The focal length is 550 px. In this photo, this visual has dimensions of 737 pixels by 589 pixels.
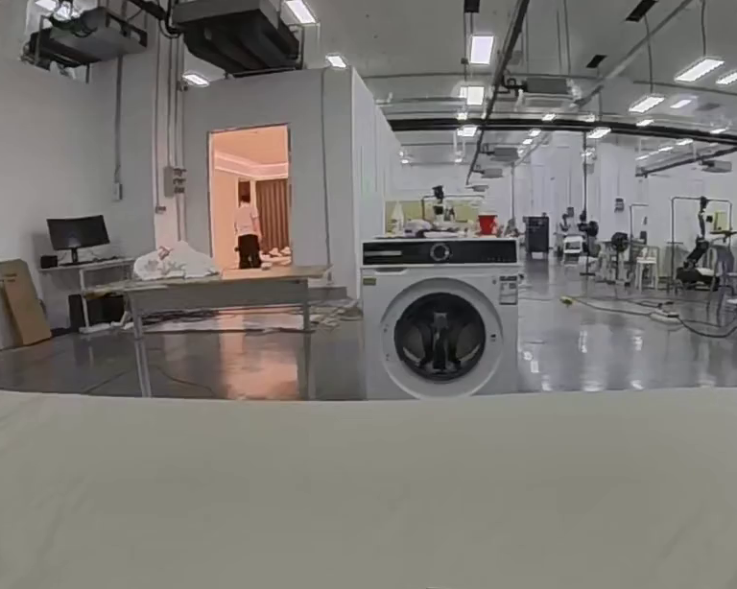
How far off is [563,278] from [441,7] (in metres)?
4.353

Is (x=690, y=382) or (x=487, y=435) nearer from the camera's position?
(x=487, y=435)

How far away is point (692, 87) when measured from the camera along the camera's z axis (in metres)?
6.797

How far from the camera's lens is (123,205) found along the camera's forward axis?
20.878 ft

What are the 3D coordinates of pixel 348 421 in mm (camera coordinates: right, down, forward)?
(-33, 201, 851)

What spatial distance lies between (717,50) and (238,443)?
28.488ft

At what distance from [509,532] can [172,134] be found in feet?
23.269

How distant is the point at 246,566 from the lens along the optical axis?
1.488 feet

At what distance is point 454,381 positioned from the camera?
2.032 metres

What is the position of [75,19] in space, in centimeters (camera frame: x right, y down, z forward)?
(-327.0, -307.8, 507.5)

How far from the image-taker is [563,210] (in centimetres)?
711.6

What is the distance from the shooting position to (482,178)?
7.378 metres

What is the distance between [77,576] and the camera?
426 mm

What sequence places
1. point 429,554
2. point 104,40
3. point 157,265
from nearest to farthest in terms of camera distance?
point 429,554
point 157,265
point 104,40

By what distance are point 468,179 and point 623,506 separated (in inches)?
285.88

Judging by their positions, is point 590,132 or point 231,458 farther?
point 590,132

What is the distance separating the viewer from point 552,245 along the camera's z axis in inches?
279.79

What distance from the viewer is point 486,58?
7.120 m

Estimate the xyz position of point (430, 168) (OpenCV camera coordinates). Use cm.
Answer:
(84.1, -178.8, 754.4)

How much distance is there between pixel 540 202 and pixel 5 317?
6.626m

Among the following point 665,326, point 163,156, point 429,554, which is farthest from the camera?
point 163,156

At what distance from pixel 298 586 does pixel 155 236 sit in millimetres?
6553

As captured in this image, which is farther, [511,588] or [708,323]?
[708,323]
